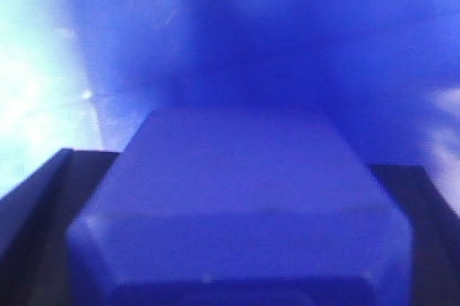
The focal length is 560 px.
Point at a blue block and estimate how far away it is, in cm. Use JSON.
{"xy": [238, 231], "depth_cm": 7.0}
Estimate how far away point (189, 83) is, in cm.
21.2
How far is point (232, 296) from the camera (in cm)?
6.3
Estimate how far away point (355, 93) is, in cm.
19.9
